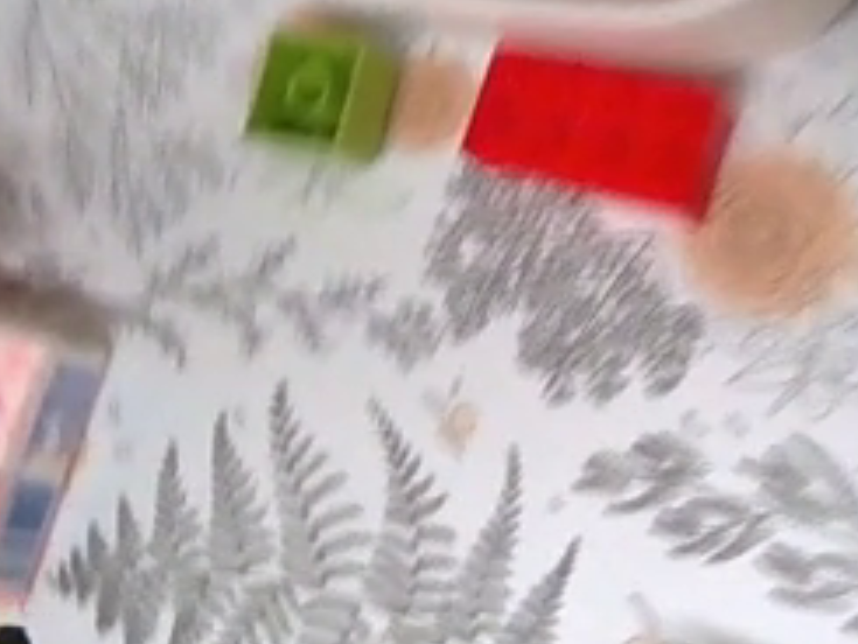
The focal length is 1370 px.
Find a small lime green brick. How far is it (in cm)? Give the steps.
Pixel: (323, 96)
Edge pixels: (261, 76), (390, 106)
Span in the image = √((390 - 261)² + (106 - 76)²) = 132 px
Physical span ≈ 3.8 cm
Depth = focal length × physical span / span in the image = 1370 × 3.8 / 132 = 39.4 cm
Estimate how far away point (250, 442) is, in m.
0.374
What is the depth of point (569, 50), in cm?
34.9
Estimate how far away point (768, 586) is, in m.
0.314
